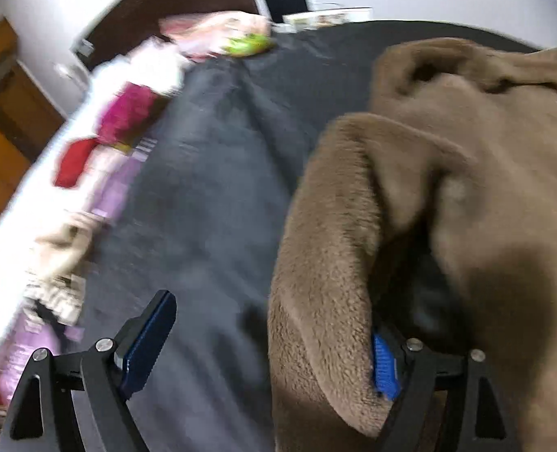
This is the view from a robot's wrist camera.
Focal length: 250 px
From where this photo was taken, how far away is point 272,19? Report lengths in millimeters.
711 mm
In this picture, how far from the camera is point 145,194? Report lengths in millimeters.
229 mm
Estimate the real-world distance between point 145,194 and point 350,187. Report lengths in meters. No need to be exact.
0.22 m
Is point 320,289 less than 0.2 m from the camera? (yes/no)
yes
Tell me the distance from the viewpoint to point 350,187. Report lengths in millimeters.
87 mm
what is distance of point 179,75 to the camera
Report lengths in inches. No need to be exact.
37 in
